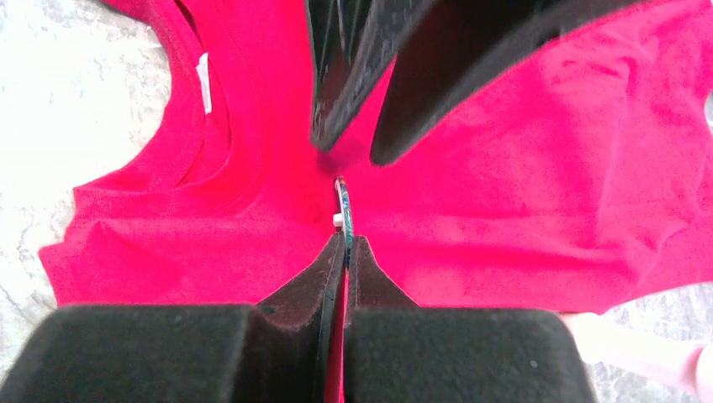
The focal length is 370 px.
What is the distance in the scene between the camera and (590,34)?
0.327m

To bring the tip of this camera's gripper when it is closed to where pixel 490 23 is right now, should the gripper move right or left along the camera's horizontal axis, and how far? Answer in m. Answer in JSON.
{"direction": "right", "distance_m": 0.047}

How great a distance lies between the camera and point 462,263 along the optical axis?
252 millimetres

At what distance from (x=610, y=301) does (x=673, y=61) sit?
0.276m

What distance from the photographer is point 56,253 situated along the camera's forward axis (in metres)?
0.168

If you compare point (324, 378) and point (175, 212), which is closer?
point (324, 378)

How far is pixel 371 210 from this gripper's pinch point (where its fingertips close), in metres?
0.095

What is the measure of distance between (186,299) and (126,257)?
0.035 m

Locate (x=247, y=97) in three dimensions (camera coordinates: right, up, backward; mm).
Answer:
(-66, 58, -207)

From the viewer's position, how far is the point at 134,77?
198 millimetres

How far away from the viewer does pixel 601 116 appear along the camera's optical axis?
31.3 cm

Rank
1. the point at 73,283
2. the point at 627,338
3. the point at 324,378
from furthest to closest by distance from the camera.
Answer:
1. the point at 627,338
2. the point at 73,283
3. the point at 324,378

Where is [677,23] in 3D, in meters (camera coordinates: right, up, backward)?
(0.323, 0.181, -0.372)

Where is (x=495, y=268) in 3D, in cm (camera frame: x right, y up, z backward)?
(9.4, -4.9, -25.8)

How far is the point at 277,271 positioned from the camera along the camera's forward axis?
0.676ft

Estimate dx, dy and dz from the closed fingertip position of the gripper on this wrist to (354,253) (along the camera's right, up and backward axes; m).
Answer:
(0.003, 0.001, 0.029)

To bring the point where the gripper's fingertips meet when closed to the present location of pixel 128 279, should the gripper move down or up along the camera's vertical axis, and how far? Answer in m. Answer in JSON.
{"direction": "down", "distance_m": 0.020}

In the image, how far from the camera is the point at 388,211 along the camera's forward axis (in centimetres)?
24.7

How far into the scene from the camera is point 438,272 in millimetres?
250

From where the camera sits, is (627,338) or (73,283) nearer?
(73,283)

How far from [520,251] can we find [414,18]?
204 millimetres

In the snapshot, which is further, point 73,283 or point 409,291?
point 409,291

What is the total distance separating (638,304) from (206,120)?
413mm

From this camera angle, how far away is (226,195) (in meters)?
0.199

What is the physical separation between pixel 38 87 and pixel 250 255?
134mm

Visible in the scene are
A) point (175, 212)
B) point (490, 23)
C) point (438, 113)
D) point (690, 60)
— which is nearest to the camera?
point (490, 23)

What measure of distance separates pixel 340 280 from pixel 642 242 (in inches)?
12.85
